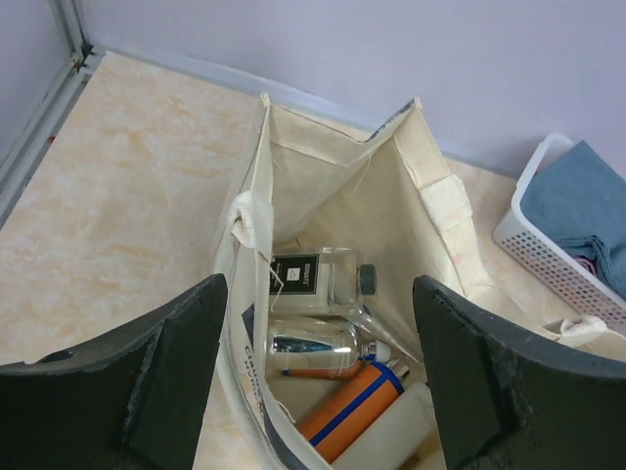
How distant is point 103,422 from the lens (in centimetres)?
6.7

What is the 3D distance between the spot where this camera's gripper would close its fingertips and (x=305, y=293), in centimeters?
28.8

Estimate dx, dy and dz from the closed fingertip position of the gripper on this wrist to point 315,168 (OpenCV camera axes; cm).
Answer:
(-0.3, -7.3, 15.9)

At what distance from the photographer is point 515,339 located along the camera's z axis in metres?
0.087

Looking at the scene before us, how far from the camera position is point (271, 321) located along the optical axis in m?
0.448

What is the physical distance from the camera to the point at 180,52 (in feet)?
2.108

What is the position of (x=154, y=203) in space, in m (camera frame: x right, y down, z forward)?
(-0.226, -0.045, 0.525)

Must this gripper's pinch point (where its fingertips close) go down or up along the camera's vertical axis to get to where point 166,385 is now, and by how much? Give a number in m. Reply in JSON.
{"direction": "down", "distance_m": 0.018}

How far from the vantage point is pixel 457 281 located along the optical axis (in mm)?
318

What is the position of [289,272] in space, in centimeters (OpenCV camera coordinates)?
(-3.4, 4.3, 44.7)

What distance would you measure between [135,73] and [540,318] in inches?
30.66

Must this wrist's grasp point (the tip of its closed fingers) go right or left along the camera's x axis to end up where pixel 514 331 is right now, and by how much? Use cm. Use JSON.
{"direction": "right", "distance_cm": 4.8}

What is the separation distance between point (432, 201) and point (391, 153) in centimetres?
5.4

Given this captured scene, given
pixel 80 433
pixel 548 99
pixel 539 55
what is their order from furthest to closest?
pixel 548 99 > pixel 539 55 > pixel 80 433

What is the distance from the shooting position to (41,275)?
445mm

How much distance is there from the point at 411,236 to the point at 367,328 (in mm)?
161

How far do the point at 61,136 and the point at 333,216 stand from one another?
40.3 cm

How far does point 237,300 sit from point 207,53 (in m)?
0.570

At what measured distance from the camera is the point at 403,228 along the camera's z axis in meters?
0.348

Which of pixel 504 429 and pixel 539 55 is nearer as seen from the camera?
pixel 504 429

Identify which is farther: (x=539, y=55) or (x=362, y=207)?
(x=539, y=55)

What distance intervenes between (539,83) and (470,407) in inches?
26.79

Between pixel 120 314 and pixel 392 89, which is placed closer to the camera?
pixel 120 314

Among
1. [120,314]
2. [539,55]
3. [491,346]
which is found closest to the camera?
[491,346]

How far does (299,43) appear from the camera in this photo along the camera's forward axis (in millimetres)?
606

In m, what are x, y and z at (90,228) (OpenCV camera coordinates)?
(-0.292, -0.009, 0.486)

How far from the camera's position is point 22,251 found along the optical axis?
0.451 metres
